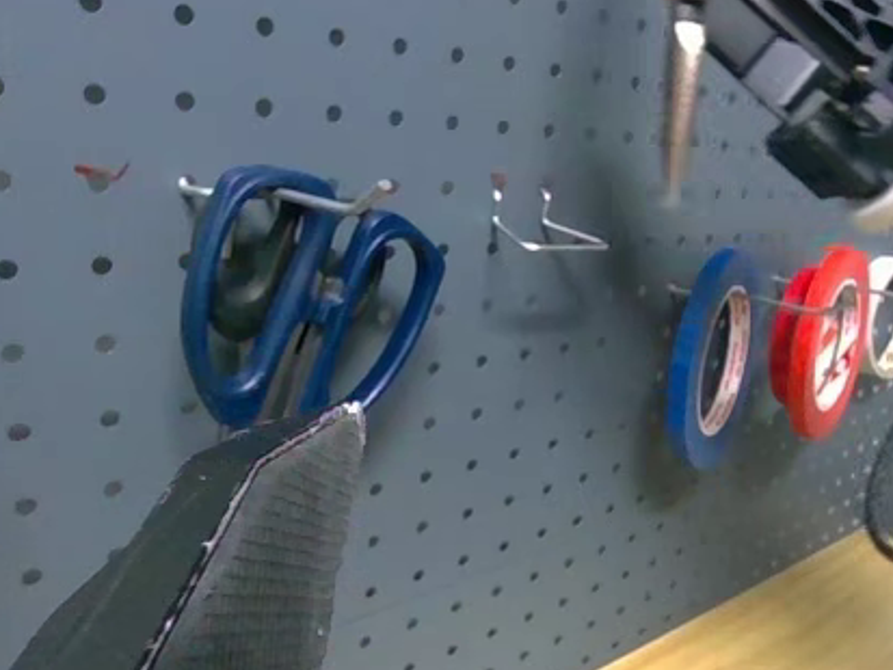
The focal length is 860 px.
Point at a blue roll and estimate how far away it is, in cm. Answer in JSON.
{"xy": [710, 398], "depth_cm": 44.7}
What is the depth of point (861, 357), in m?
0.544
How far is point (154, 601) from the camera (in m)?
0.063
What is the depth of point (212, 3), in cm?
24.3
